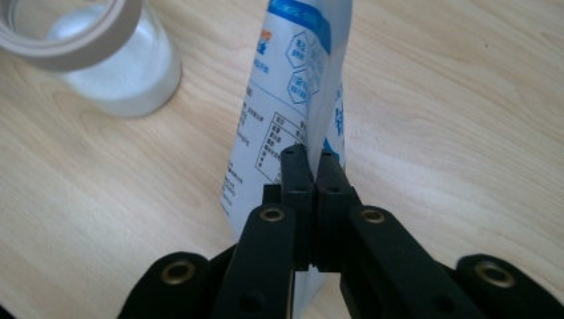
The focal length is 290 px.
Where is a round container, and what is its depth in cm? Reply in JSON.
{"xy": [95, 41], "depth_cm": 14.7}
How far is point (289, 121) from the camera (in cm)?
13.3
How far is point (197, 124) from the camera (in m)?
0.232
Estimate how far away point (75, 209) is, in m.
0.217
